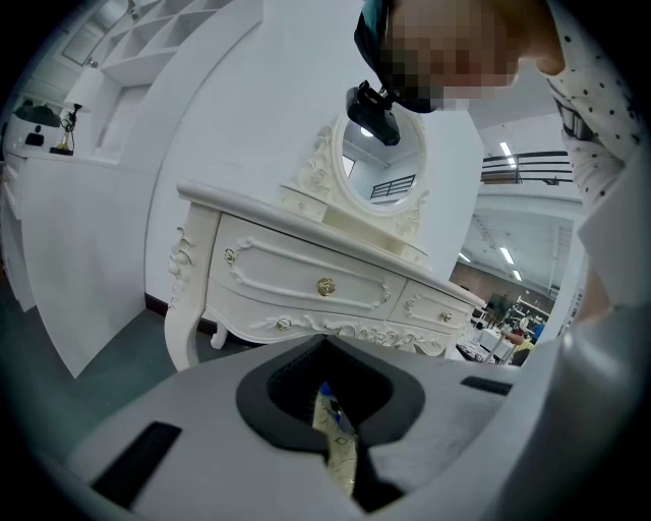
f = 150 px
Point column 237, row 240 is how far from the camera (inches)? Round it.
8 in

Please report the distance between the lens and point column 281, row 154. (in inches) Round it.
22 in

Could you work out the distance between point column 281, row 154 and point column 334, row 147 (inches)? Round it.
9 in

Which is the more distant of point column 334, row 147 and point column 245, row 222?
point column 334, row 147

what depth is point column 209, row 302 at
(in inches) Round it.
10 in

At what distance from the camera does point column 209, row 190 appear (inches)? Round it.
7 in

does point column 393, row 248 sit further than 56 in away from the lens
no

